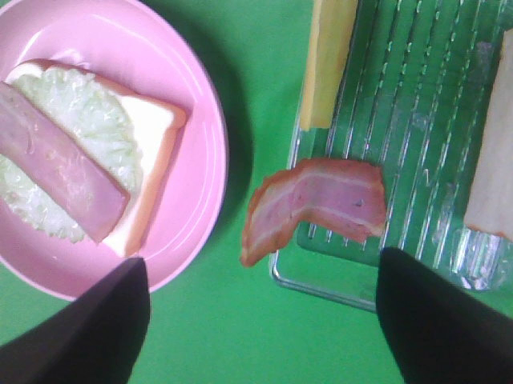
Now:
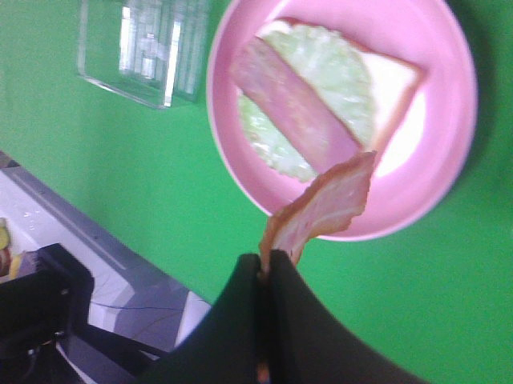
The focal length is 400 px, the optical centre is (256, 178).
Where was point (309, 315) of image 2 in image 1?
on the gripper
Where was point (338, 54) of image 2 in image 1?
[95, 98]
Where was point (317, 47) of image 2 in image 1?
[72, 91]
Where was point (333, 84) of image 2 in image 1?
[93, 131]
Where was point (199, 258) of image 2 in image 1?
out of view
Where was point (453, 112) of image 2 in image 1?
[211, 151]
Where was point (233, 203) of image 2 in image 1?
[10, 275]
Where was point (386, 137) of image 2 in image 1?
[158, 181]
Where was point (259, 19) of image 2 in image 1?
[7, 64]
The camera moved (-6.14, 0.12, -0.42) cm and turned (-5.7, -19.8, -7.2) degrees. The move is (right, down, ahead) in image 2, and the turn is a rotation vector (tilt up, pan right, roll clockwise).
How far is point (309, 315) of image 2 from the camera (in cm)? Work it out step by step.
Same point in image 1: it moves with the camera, so can't triangulate
Depth by eye ≈ 8.2 cm
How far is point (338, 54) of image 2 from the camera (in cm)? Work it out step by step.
Same point in image 1: (95, 98)
Lens distortion: small
Corrected for the turn = (95, 98) rotated by (5.7, 19.8, 7.2) degrees = (252, 52)
Shift in x = 252 - 338 = -86 px
Pixels from centre = 252 - 256 = -4 px
Depth = (focal length × move right - pixels from centre × move ahead) / shift = (400 × (-6.14) - (-4) × (-0.42)) / (-86) = (-2456 - 1.68) / (-86) = -2457.68 / (-86) = 28.6 cm
